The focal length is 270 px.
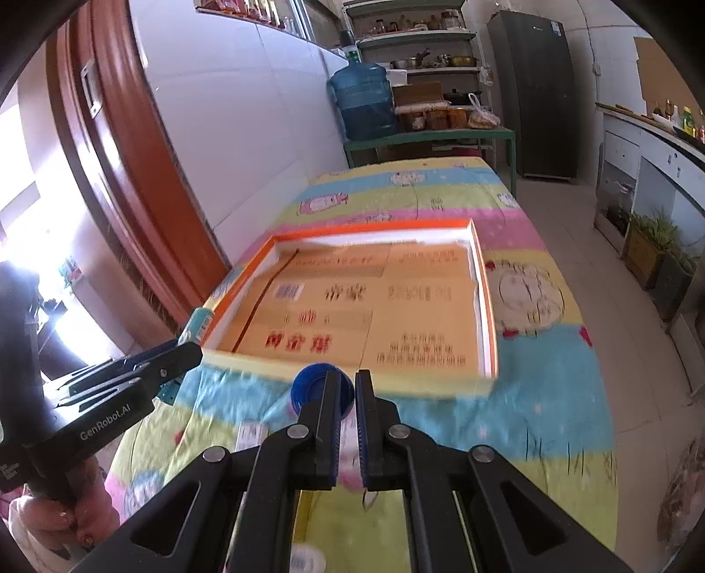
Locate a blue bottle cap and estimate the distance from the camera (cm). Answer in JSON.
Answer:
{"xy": [311, 388], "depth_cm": 12.7}

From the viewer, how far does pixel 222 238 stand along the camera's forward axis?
43.6 cm

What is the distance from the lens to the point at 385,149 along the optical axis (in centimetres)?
178.4

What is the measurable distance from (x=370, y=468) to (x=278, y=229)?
515mm

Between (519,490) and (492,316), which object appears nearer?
(519,490)

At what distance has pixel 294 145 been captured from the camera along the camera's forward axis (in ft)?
2.215

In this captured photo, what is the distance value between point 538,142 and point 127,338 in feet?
10.145

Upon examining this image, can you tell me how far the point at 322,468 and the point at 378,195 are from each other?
0.538 metres

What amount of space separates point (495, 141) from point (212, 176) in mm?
2332

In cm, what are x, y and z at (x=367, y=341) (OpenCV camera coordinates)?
(1.6, 3.2, 25.3)

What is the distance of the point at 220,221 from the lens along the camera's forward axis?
0.429 meters

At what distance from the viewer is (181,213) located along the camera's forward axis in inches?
13.54

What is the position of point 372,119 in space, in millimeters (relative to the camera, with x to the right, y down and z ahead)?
(107, -887, 1044)

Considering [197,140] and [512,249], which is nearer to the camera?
[512,249]

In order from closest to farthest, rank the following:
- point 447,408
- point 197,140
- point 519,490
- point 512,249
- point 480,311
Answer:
point 519,490, point 447,408, point 480,311, point 512,249, point 197,140

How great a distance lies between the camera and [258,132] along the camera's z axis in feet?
1.672

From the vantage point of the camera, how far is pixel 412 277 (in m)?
0.298

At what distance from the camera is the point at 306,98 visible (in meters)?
0.733
